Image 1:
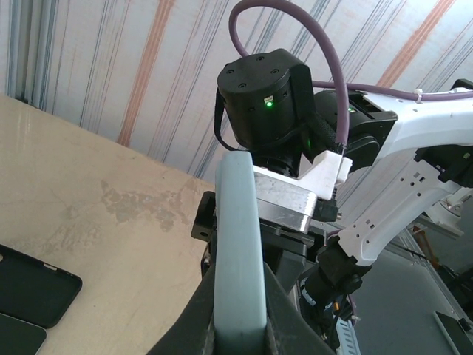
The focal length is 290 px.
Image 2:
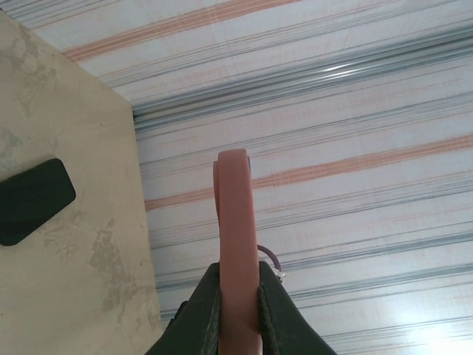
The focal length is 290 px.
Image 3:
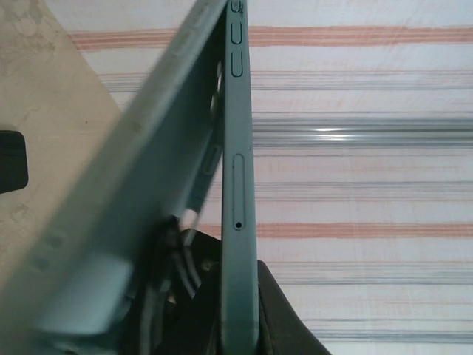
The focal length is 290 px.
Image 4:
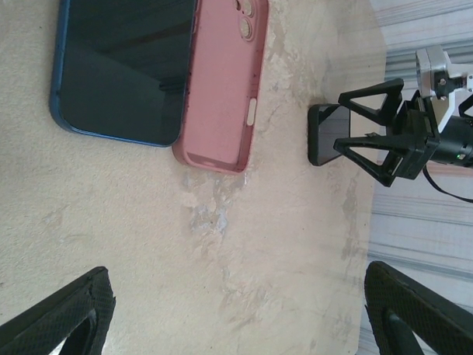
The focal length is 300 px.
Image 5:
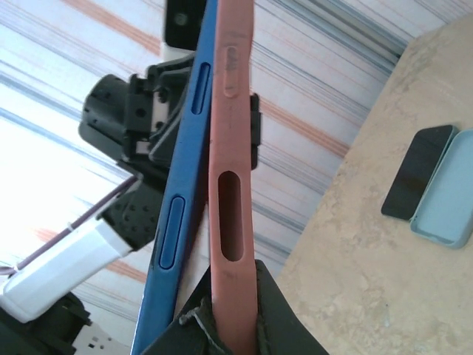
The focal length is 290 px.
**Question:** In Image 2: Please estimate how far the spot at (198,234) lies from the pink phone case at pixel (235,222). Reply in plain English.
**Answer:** They're about 0.711 m apart.

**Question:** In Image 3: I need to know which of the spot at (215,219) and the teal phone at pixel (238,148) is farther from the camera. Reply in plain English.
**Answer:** The spot at (215,219) is the more distant one.

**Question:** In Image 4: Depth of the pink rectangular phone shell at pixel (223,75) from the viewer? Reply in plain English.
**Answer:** 0.222 m from the camera.

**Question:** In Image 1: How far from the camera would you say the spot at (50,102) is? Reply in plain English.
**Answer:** Roughly 0.733 m.

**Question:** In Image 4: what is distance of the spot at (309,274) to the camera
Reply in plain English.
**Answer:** The spot at (309,274) sits about 0.398 m away.

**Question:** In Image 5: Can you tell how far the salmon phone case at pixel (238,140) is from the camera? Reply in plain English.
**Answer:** 0.075 m, roughly.

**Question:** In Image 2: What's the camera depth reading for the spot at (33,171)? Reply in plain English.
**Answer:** The spot at (33,171) sits about 0.397 m away.

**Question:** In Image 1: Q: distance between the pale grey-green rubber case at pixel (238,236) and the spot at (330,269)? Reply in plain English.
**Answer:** About 0.506 m.

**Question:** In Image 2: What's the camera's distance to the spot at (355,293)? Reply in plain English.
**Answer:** It's about 0.711 m away.

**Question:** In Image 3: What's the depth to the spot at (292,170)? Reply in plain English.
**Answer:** Depth: 0.738 m.

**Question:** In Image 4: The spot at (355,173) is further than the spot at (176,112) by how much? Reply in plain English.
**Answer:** Just about 0.377 m.

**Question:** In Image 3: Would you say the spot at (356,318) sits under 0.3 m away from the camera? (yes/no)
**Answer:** no

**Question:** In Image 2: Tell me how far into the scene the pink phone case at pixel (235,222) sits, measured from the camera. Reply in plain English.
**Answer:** Somewhere near 0.089 m.

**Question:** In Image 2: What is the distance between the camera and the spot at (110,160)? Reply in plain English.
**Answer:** That's 0.620 m.

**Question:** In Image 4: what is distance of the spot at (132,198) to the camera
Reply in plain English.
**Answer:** The camera is 0.166 m from the spot at (132,198).

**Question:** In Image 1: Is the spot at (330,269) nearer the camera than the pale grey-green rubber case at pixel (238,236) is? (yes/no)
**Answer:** no

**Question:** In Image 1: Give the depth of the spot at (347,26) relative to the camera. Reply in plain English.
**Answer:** I'd say 0.620 m.

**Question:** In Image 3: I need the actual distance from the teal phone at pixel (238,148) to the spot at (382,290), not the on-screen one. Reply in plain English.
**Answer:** The distance is about 0.698 m.

